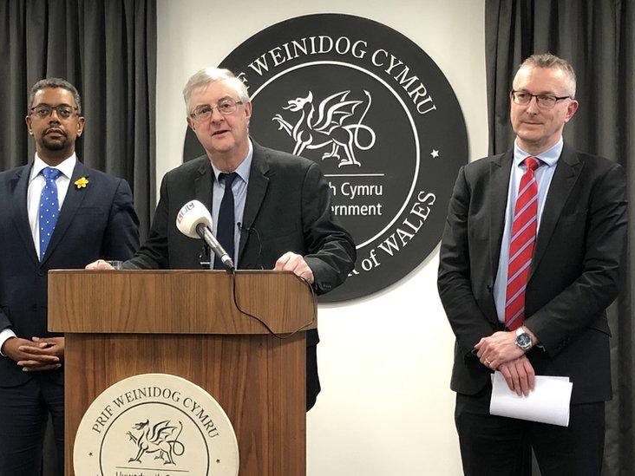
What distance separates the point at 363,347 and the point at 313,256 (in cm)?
179

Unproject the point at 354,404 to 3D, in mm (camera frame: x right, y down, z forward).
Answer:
(165, 747, 3950)

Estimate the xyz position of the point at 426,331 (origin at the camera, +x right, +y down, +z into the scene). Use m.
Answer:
(0.48, 0.42, 3.92)

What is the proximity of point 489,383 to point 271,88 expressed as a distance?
6.51 feet

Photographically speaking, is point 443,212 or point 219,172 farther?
point 443,212

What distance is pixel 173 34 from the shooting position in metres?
4.08

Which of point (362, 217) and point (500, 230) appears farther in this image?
point (362, 217)

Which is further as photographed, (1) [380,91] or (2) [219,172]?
(1) [380,91]

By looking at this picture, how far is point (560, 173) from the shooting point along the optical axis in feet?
8.45

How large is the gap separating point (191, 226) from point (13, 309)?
4.62ft

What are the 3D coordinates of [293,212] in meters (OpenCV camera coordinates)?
(-0.07, -0.07, 2.45)

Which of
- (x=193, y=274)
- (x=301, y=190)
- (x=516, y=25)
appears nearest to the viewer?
(x=193, y=274)

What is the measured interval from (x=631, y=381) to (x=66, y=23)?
294cm

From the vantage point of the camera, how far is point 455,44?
3.93 metres

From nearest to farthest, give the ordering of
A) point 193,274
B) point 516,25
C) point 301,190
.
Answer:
point 193,274
point 301,190
point 516,25

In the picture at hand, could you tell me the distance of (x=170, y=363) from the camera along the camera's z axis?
181 centimetres

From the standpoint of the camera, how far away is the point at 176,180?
2571mm

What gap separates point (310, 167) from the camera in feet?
8.21

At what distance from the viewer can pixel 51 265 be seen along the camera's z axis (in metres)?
2.98

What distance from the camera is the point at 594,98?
3.77m

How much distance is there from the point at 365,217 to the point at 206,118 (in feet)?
5.47

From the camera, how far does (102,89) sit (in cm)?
404

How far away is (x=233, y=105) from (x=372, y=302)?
1.75 metres
